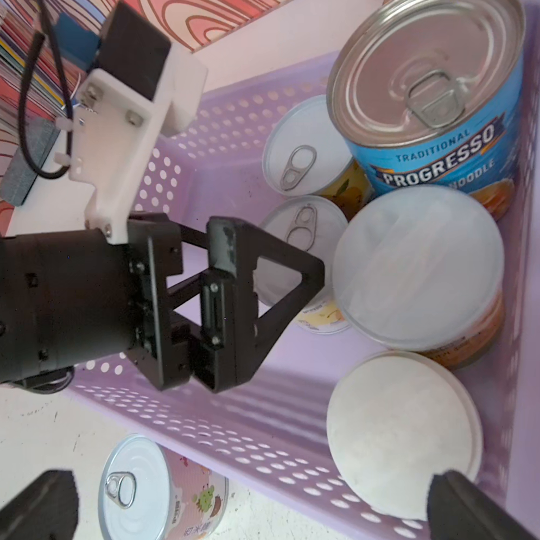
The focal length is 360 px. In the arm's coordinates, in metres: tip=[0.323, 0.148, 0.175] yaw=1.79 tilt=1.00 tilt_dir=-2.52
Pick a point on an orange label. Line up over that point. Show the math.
Orange label: at (471, 340)
Where the gripper would land: (365, 479)
Error right in the picture: about 0.054 m
Error up in the picture: about 0.057 m
Picture right, in the arm's axes = (cos(yaw), sin(yaw)) = (cos(1.79), sin(1.79)) = (-0.217, 0.976)
Picture up, in the arm's axes = (-sin(yaw), cos(yaw)) = (-0.976, -0.217)
Move = error right * picture right + error up * picture up = 0.054 * (-0.217, 0.976) + 0.057 * (-0.976, -0.217) = (-0.067, 0.040) m
Goal = tip + move = (0.323, 0.148) + (-0.067, 0.040) = (0.256, 0.188) m
Distance to move = sqrt((-0.067)^2 + 0.040^2) = 0.078 m
Already lined up (within 0.02 m)? 0.078 >= 0.02, so no
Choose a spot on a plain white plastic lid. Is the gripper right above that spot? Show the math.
Plain white plastic lid: at (396, 428)
Where the gripper would land: (365, 479)
Error right in the picture: about 0.017 m
Error up in the picture: about 0.020 m
Picture right, in the arm's axes = (cos(yaw), sin(yaw)) = (cos(1.79), sin(1.79)) = (-0.217, 0.976)
Picture up, in the arm's axes = (-sin(yaw), cos(yaw)) = (-0.976, -0.217)
Move = error right * picture right + error up * picture up = 0.017 * (-0.217, 0.976) + 0.020 * (-0.976, -0.217) = (-0.023, 0.012) m
Goal = tip + move = (0.323, 0.148) + (-0.023, 0.012) = (0.300, 0.160) m
Distance to move = sqrt((-0.023)^2 + 0.012^2) = 0.026 m
Lined up (within 0.02 m)? 0.026 >= 0.02, so no
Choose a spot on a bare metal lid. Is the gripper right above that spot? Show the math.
Bare metal lid: at (393, 67)
Where the gripper would land: (365, 479)
Error right in the picture: about 0.046 m
Error up in the picture: about 0.176 m
Picture right, in the arm's axes = (cos(yaw), sin(yaw)) = (cos(1.79), sin(1.79)) = (-0.217, 0.976)
Picture up, in the arm's axes = (-sin(yaw), cos(yaw)) = (-0.976, -0.217)
Move = error right * picture right + error up * picture up = 0.046 * (-0.217, 0.976) + 0.176 * (-0.976, -0.217) = (-0.182, 0.007) m
Goal = tip + move = (0.323, 0.148) + (-0.182, 0.007) = (0.141, 0.155) m
Distance to move = sqrt((-0.182)^2 + 0.007^2) = 0.182 m
Lined up (within 0.02 m)? 0.182 >= 0.02, so no
